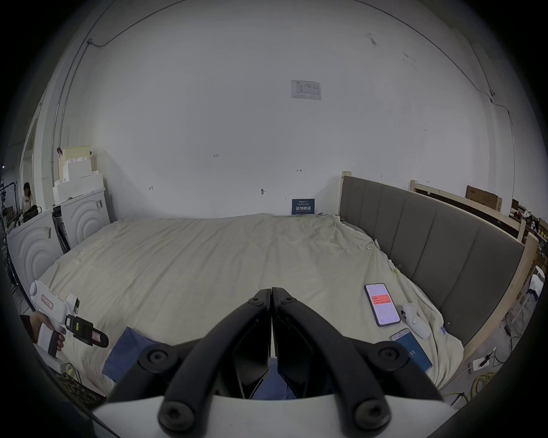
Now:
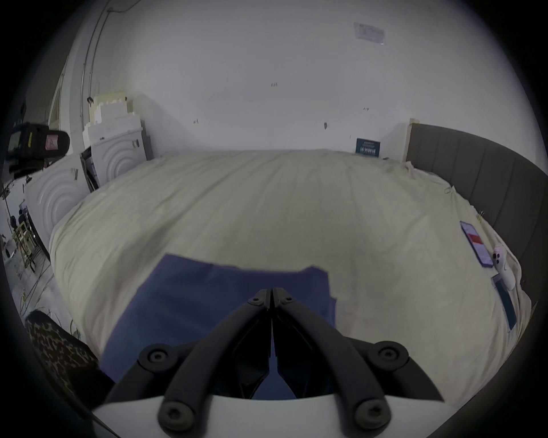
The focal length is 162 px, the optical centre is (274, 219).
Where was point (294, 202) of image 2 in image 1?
[216, 291]
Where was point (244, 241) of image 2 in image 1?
[183, 325]
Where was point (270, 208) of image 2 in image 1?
[199, 298]
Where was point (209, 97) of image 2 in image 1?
[162, 166]
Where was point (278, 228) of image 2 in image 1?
[202, 315]
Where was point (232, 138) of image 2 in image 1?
[183, 206]
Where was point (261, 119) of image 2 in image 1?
[206, 189]
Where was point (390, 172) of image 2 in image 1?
[311, 237]
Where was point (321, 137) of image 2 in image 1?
[259, 202]
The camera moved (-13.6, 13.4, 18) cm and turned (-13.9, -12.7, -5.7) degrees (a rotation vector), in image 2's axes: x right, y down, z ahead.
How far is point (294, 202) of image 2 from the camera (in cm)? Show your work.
Same point in image 1: (216, 291)
Lens distortion: too large to triangulate
Depth by eye ≈ 35.4 cm
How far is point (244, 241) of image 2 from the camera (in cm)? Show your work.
Same point in image 1: (183, 325)
Lens distortion: too large to triangulate
Depth by eye ≈ 25.2 cm
